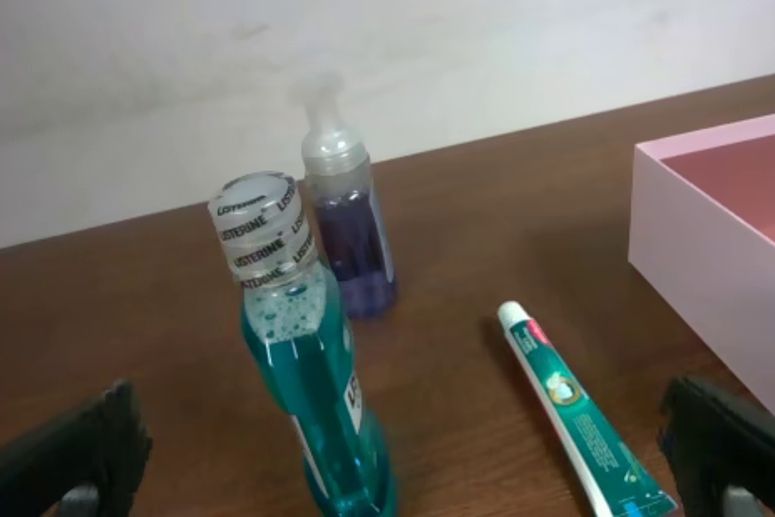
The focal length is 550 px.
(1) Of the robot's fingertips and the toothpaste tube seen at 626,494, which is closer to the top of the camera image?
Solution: The robot's fingertips.
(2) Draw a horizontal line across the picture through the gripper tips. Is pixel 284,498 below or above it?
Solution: Below.
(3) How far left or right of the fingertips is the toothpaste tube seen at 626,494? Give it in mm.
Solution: Right 96 millimeters.
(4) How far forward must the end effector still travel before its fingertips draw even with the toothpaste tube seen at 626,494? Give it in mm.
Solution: Approximately 89 millimeters.
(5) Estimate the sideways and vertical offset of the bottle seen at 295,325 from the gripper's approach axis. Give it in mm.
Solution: Left 38 millimeters, down 42 millimeters.
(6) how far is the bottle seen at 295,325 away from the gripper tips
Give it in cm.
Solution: Approximately 9.8 centimeters.
